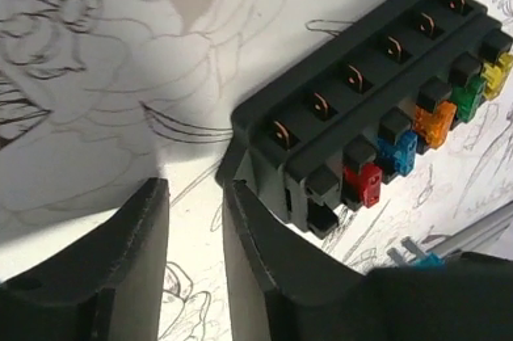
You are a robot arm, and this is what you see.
How far should the hand move laterally to line up with the red fuse at x=366, y=182? (in inches)
=> Right: 2.3 inches
How far sideways must you move the gripper to be aligned with the blue fuse at x=400, y=154? (in inches)
=> Right: 2.8 inches
Project the fingertip-to-blue fuse at x=400, y=154 vector onto the approach axis: how long is it? (in inches)
=> 0.5 inches
